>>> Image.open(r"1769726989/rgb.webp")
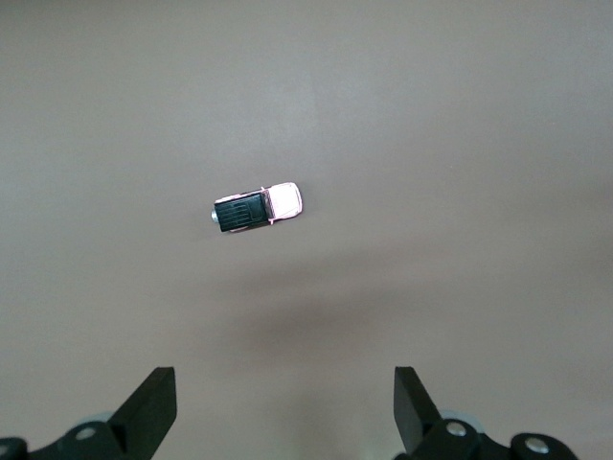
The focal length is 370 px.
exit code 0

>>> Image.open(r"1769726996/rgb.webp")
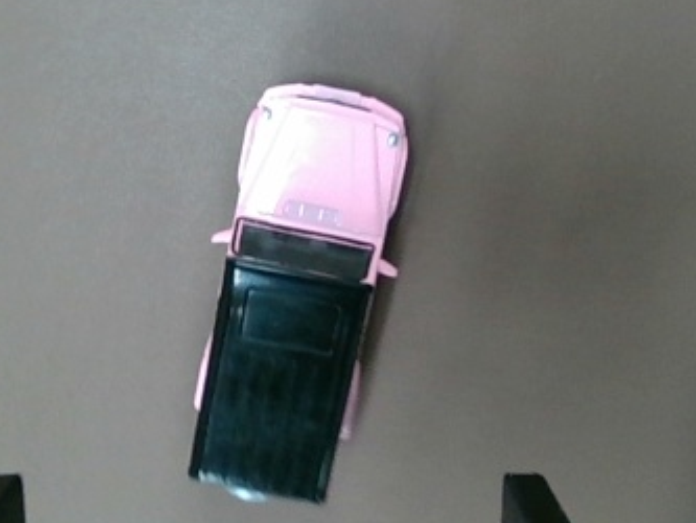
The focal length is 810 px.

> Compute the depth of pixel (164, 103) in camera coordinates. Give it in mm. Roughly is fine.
The image puts pixel (164, 103) at a depth of 267 millimetres.
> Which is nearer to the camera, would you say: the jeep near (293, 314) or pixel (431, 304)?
Looking at the jeep near (293, 314) and pixel (431, 304), the camera sits closer to the jeep near (293, 314).
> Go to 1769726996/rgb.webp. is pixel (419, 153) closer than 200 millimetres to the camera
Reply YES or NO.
NO
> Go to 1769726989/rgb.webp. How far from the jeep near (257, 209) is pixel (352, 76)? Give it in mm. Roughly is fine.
The distance separating pixel (352, 76) and the jeep near (257, 209) is roughly 242 millimetres.
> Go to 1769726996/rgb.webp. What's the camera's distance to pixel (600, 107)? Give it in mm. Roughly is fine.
Pixel (600, 107) has a depth from the camera of 269 millimetres.
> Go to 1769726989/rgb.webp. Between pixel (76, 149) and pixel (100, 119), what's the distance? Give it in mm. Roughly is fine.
The straight-line distance between pixel (76, 149) and pixel (100, 119) is 59 millimetres.
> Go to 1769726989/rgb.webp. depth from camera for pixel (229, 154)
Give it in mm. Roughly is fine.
From where the picture was taken, pixel (229, 154) is about 564 millimetres away.
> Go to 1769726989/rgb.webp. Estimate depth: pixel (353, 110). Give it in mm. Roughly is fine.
Measured from the camera, pixel (353, 110) is 554 millimetres away.
